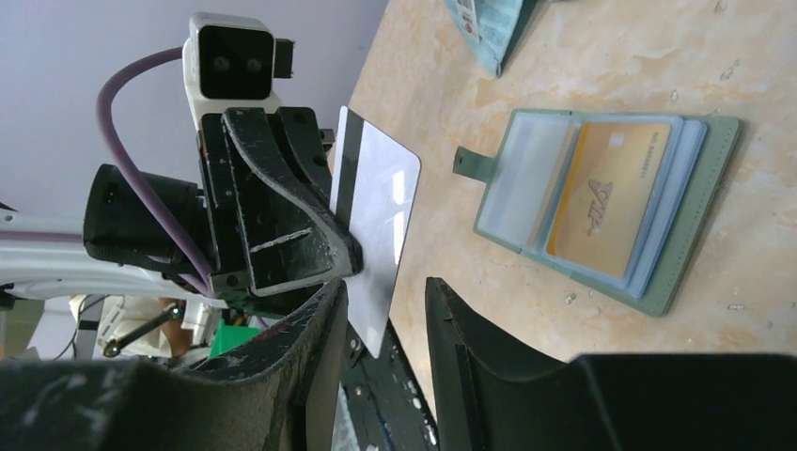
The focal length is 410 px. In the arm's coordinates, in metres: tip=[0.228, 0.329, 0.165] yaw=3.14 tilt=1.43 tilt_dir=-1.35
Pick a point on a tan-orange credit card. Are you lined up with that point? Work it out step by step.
Tan-orange credit card: pixel (618, 152)
Spot straight below the gripper: (387, 284)
Offset right in the picture ~ 0.032 m
Offset up in the picture ~ 0.092 m
Picture right, in the arm's axes = (cos(yaw), sin(yaw)) = (cos(3.14), sin(3.14)) = (-1.000, 0.002)
Picture up, in the arm's axes = (-sin(yaw), cos(yaw)) = (-0.002, -1.000)
Move = offset right * picture right + offset up * picture up = 0.032 * (-1.000, 0.002) + 0.092 * (-0.002, -1.000) = (-0.032, -0.092) m
New position = tip + move = (0.228, 0.329) + (-0.032, -0.092) = (0.196, 0.237) m
Length of the move = sqrt((-0.032)**2 + (-0.092)**2) = 0.097 m
Lined up (within 0.02 m)? 0.097 >= 0.02, so no
